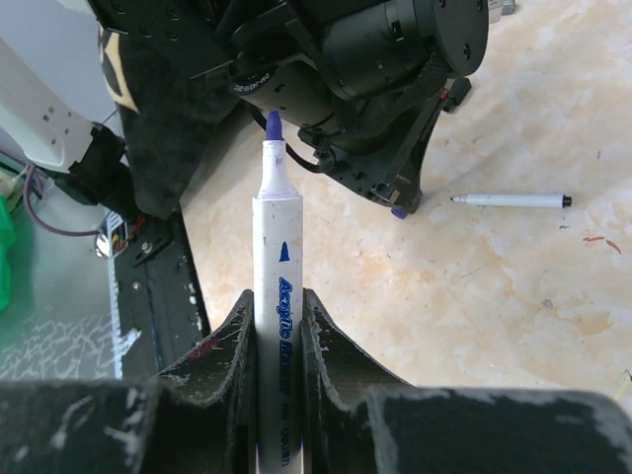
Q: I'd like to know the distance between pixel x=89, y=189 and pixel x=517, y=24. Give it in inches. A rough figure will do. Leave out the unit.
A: 19
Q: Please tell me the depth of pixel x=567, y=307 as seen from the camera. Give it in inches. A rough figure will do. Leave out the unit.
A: 11
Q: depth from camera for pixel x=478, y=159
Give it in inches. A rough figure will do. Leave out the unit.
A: 14
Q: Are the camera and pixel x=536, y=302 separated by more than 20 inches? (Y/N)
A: N
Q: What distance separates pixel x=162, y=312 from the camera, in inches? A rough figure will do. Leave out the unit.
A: 19
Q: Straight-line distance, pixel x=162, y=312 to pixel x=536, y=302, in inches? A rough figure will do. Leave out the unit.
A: 15
